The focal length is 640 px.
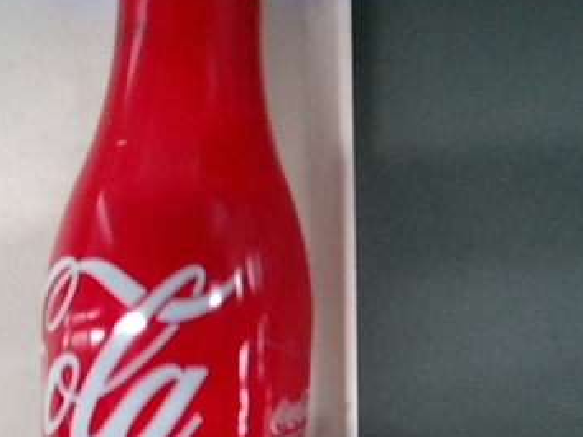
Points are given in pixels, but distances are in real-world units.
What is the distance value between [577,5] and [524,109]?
2.7cm

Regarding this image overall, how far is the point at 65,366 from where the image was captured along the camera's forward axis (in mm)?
103

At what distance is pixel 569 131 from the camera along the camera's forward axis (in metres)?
0.172

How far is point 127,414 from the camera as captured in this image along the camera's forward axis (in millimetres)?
101

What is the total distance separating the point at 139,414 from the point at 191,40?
6.5 cm

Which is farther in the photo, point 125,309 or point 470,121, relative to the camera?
point 470,121

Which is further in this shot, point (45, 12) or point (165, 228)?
point (45, 12)

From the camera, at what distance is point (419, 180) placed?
171mm

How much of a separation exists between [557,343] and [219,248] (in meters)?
0.112

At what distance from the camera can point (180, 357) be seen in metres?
0.102

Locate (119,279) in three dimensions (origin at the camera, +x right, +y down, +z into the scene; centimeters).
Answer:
(-2.8, 1.0, 10.2)

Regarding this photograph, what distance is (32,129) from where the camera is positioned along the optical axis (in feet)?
0.531

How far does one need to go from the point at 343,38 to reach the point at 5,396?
0.433 feet

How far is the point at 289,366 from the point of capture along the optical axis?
113mm

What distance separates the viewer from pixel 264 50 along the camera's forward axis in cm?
16.7

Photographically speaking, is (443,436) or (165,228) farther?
(443,436)

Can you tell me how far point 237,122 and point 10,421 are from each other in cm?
11.4

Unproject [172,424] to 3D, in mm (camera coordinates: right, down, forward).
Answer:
(-20, 34, 102)

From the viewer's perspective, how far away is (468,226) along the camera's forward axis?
0.567ft

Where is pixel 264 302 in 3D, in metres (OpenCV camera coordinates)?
(-0.005, 0.014, 0.108)

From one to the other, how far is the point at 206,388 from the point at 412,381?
87 millimetres
